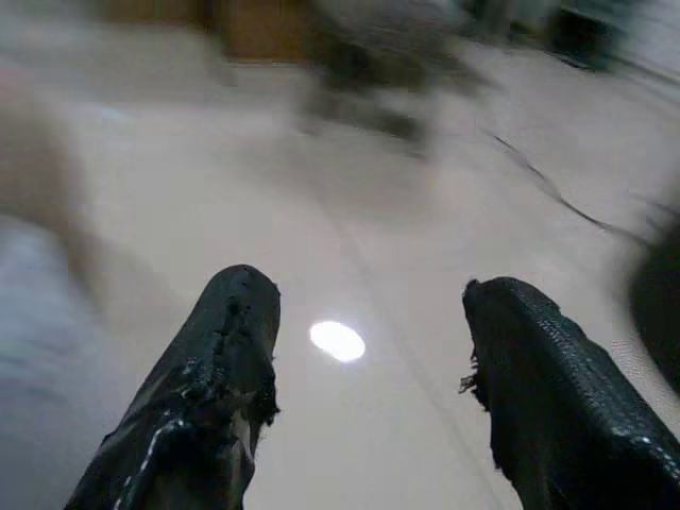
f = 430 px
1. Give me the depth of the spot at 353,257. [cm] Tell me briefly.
Relative to the camera, the spot at 353,257 sits at a depth of 96.4 cm.
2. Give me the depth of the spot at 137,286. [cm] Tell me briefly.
Relative to the camera, the spot at 137,286 sits at a depth of 84.4 cm.
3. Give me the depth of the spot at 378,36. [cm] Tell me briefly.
Relative to the camera, the spot at 378,36 sits at a depth of 109.5 cm.
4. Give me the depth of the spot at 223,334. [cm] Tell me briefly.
Relative to the camera, the spot at 223,334 sits at a depth of 6.9 cm.
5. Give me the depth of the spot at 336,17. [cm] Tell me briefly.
Relative to the camera, the spot at 336,17 sits at a depth of 108.3 cm.
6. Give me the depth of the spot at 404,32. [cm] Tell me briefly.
Relative to the camera, the spot at 404,32 sits at a depth of 107.9 cm.
